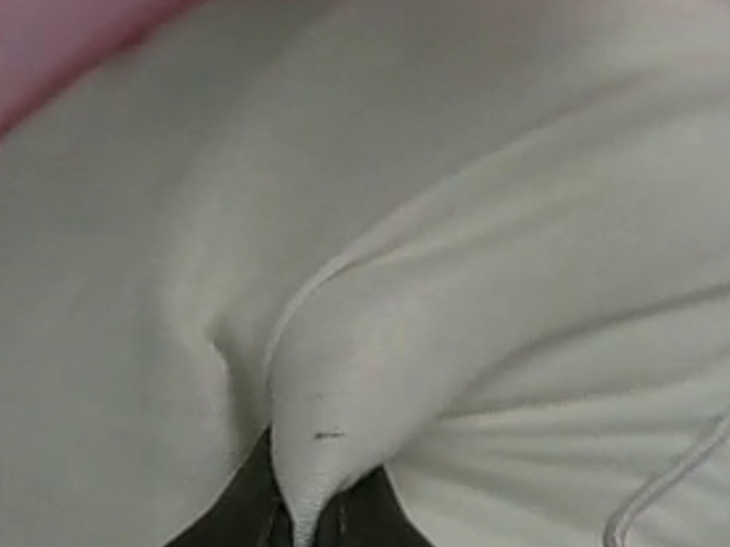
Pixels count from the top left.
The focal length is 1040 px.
For the spot at (477, 511) and the spot at (300, 85), whose distance to the camera is larger?

spot at (300, 85)

Camera distance of the spot at (514, 93) in centimetres?

16.7

How much farther into the scene does the spot at (202, 321) lie than the spot at (408, 368) in centimetres?

2.4

Let me know the depth of the spot at (601, 173). (Unit: centimetres)

16.2

